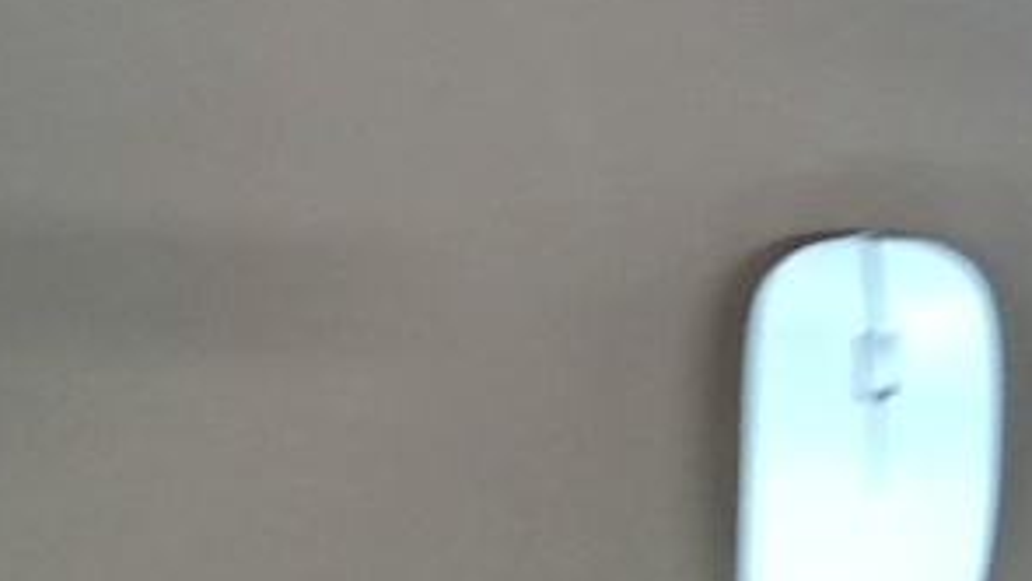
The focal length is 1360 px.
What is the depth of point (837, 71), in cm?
31.3
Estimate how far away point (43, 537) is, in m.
0.352
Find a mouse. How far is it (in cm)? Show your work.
Location: (872, 334)
Edge pixels: (743, 443), (999, 451)
Apparent size = sqrt((999 - 743)^2 + (451 - 443)^2) = 256 px
Physical size ≈ 5.7 cm
Distance = focal length * physical size / apparent size = 1360 * 5.7 / 256 = 30.3 cm
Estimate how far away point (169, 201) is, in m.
0.329
